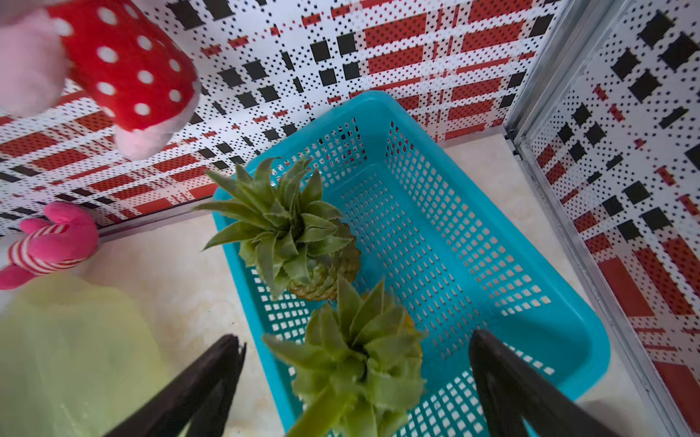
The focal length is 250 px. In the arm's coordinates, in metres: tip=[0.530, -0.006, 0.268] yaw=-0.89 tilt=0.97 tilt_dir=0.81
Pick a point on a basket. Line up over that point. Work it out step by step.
Basket: pixel (470, 278)
Where the gripper would land: (387, 356)
Offset right in the picture ≈ 0.109 m
Offset up in the picture ≈ 0.084 m
Picture right, in the arm's axes = (cos(yaw), sin(yaw)) = (cos(-0.89), sin(-0.89)) = (0.629, -0.777)
Picture up, in the arm's axes = (-sin(yaw), cos(yaw)) = (0.777, 0.629)
Move = offset right × picture right + offset up × picture up = 0.109 × (0.629, -0.777) + 0.084 × (0.777, 0.629) = (0.134, -0.032) m
New position = tip + move = (0.530, -0.006) + (0.134, -0.032) = (0.664, -0.038) m
Length of the move = √(0.134² + (-0.032)²) = 0.138 m
Lined up before moving (within 0.02 m)? 0.138 ≥ 0.02, so no
